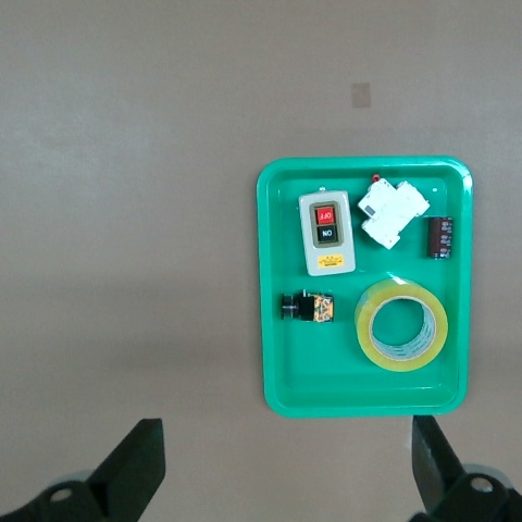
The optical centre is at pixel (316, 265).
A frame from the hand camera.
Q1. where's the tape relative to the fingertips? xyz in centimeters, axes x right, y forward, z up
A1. (13.7, 36.2, -4.7)

